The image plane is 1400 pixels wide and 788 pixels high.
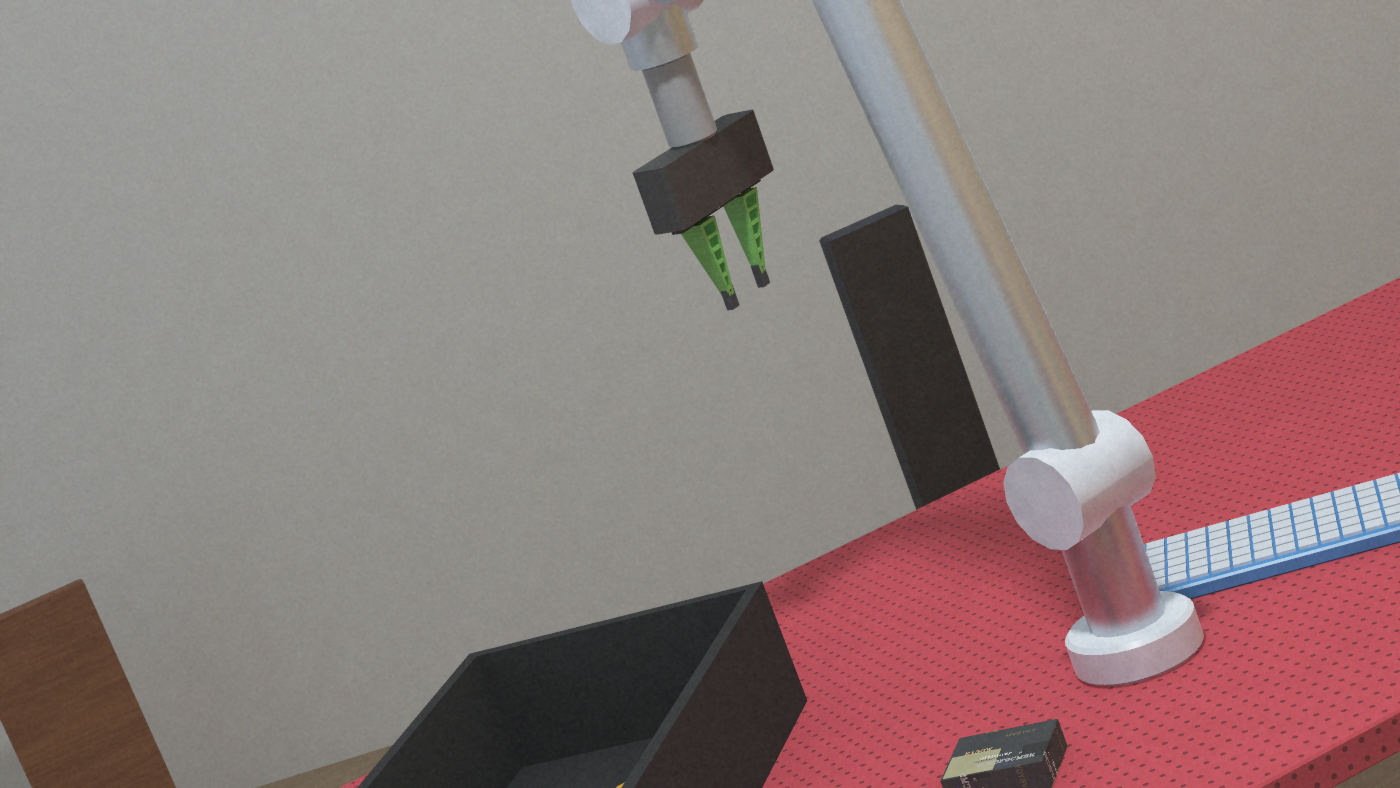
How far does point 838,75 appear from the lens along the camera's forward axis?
4.216m

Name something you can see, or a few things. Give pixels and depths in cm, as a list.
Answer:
- box (1008,758): 186.6 cm

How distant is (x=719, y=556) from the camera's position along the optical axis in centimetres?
447.7

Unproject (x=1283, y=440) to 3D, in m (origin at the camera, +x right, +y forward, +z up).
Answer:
(0.572, 2.401, -0.046)

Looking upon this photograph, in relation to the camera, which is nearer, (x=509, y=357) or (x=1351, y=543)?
(x=1351, y=543)

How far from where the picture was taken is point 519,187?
14.187 feet

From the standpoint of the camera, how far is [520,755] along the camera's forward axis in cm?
228.6

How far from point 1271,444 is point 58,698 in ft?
8.117

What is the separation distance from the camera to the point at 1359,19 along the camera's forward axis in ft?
13.472

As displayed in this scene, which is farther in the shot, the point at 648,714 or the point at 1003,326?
the point at 648,714

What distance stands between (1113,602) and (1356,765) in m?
0.278

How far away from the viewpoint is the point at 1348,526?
208.7 cm

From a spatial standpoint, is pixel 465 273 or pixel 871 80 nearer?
pixel 871 80

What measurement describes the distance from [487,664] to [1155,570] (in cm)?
61.4

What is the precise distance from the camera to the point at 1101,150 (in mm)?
4208

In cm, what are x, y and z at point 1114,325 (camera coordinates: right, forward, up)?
(72.6, 428.9, 12.0)

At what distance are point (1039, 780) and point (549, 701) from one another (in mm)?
570

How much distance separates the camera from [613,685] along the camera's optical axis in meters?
2.234
